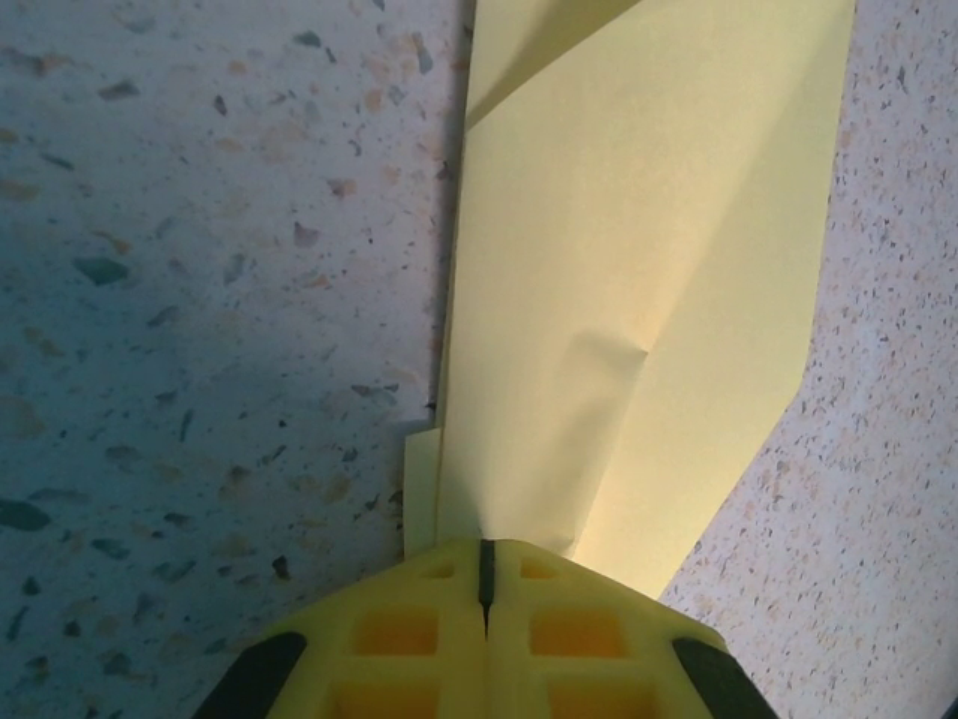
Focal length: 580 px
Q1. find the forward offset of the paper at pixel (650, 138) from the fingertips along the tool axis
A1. roughly 3.1 cm

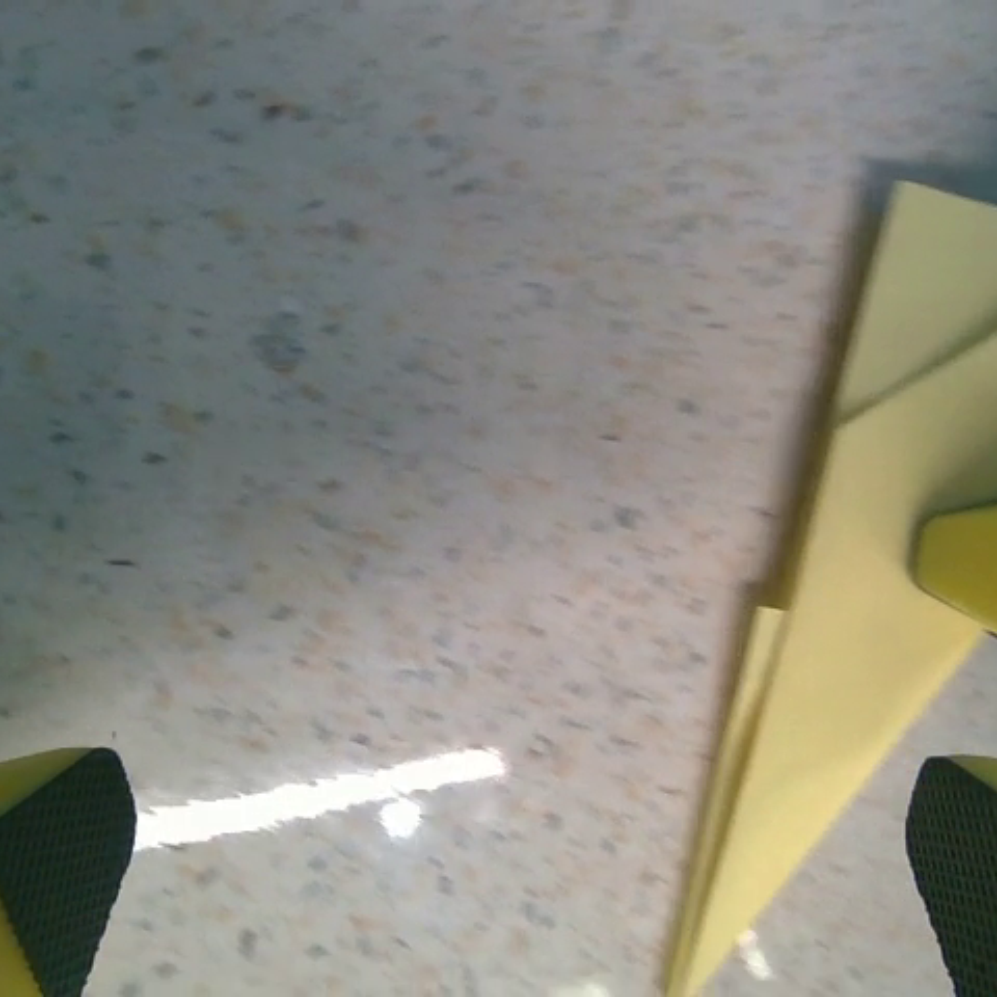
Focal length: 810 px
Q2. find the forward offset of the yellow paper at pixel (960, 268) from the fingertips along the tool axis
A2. roughly 12.5 cm

